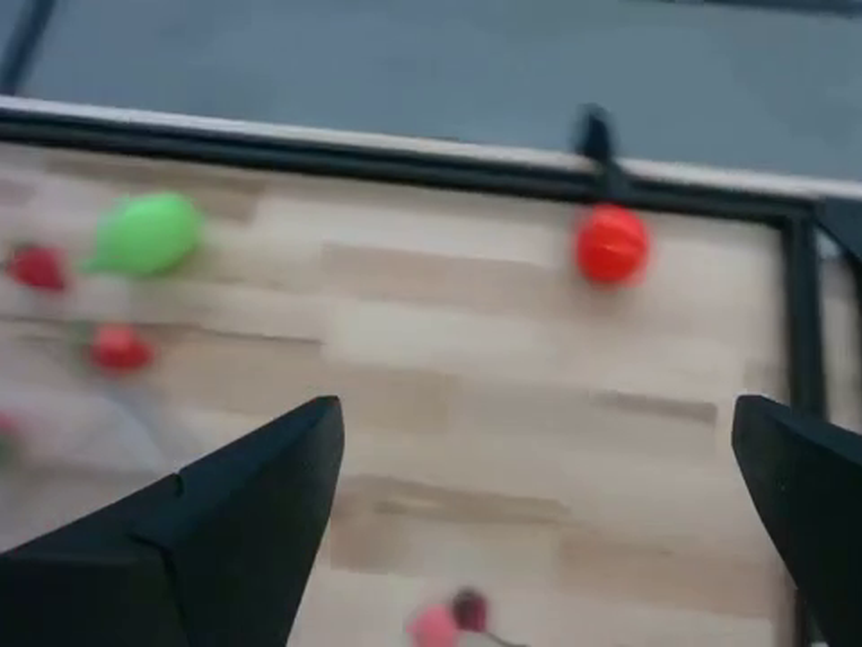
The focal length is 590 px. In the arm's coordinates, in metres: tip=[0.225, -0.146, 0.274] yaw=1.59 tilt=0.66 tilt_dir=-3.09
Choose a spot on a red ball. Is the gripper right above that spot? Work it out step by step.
Red ball: at (613, 243)
Where the gripper would land: (528, 482)
Gap right in the picture ~ 0.057 m
Gap up in the picture ~ 0.153 m
Picture right, in the arm's axes = (cos(yaw), sin(yaw)) = (cos(1.59), sin(1.59)) = (-0.019, 1.000)
Picture up, in the arm's axes = (-sin(yaw), cos(yaw)) = (-1.000, -0.019)
Move = gap right * picture right + gap up * picture up = 0.057 * (-0.019, 1.000) + 0.153 * (-1.000, -0.019) = (-0.154, 0.054) m
Goal = tip + move = (0.225, -0.146) + (-0.154, 0.054) = (0.071, -0.092) m
Length of the move = sqrt((-0.154)**2 + 0.054**2) = 0.163 m
Lined up (within 0.02 m)? 0.163 >= 0.02, so no
